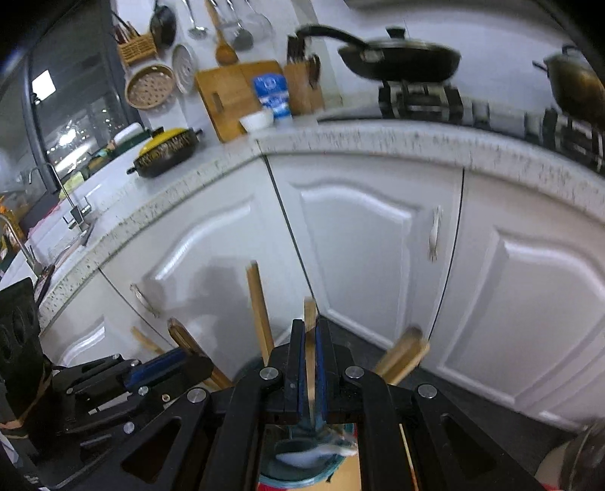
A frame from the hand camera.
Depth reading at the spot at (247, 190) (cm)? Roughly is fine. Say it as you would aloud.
fifty-three centimetres
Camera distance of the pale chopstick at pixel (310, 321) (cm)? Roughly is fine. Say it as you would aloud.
twelve centimetres
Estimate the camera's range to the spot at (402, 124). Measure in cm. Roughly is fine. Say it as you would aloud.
twenty-eight centimetres
